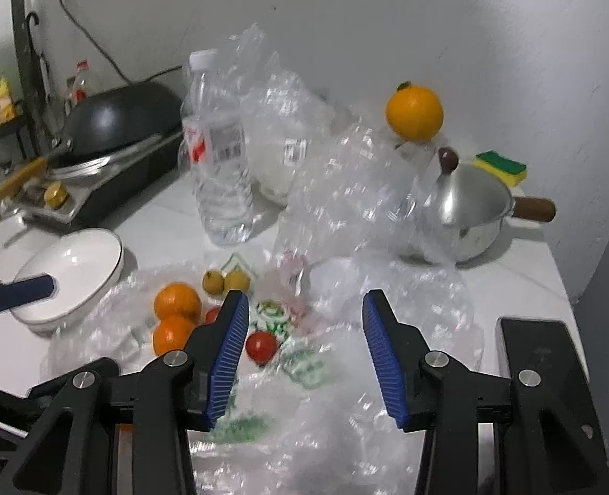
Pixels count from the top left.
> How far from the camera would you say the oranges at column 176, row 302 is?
26.4 centimetres
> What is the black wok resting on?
The stove.
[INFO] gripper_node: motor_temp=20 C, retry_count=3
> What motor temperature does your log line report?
20 C
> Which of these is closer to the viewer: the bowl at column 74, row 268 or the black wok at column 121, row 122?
The bowl
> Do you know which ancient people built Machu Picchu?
The Inca.
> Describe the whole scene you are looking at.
A cluttered white counter stands against a plain grey wall, with cooking things at the back and crumpled clear plastic bags across the middle. Oranges and smaller fruits lie among the bags, and a bottle stands behind them. My two gripper fingers with blue pads reach in from the bottom.
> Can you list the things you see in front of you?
I see a wok on a stove, a white dish, a water bottle, plastic bags, oranges, small red and yellowish-green fruits, a metal pan, a sponge and a black phone-like object.
